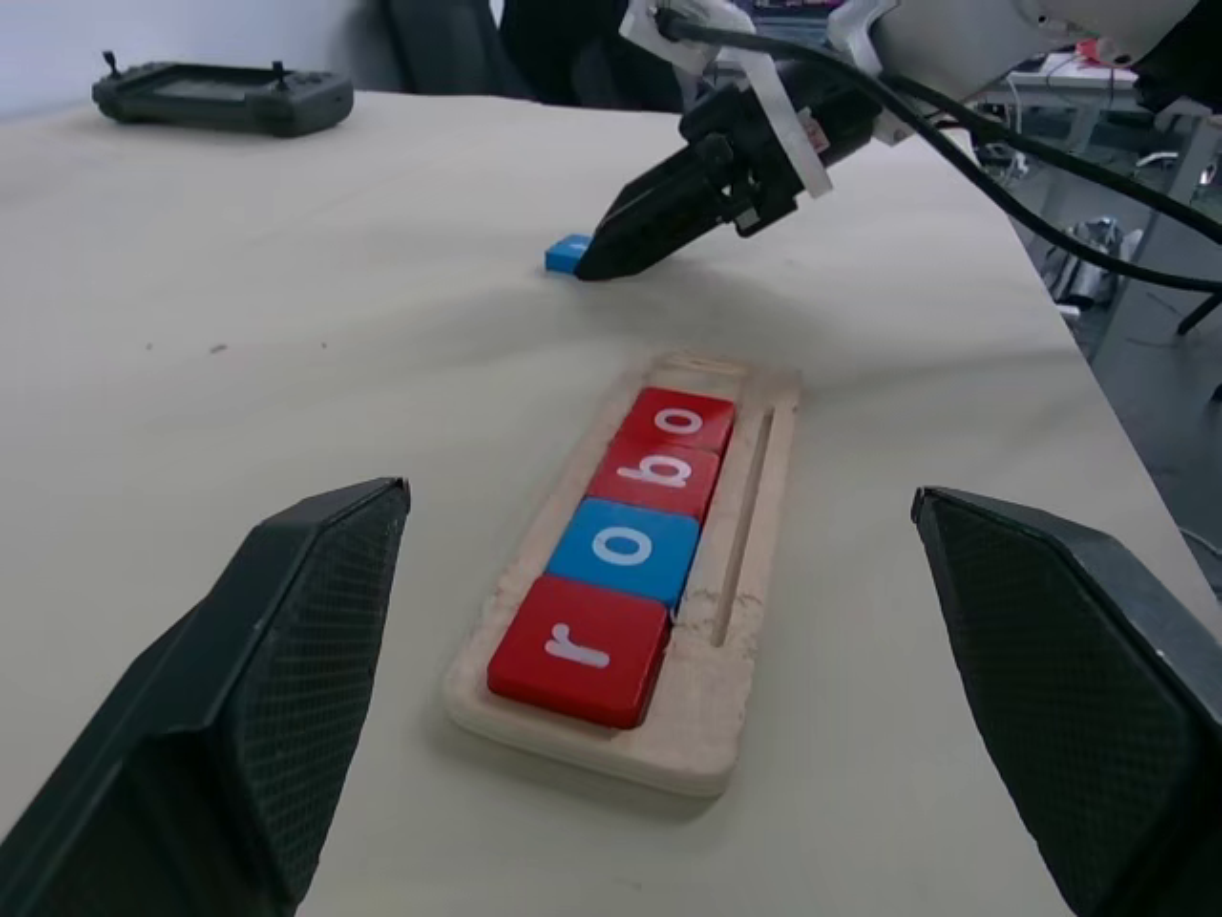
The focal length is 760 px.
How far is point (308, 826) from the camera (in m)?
0.070
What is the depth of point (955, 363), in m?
0.308
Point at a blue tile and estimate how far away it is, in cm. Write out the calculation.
Position in the image: (625, 549)
Edge pixels: (567, 531), (689, 564)
Size in pixels = sqrt((689 - 567)^2 + (564 - 531)^2) = 126 px
Real size: about 3.2 cm
Depth = focal length * real size / size in pixels = 760 * 3.2 / 126 = 19.3 cm
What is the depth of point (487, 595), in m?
0.196
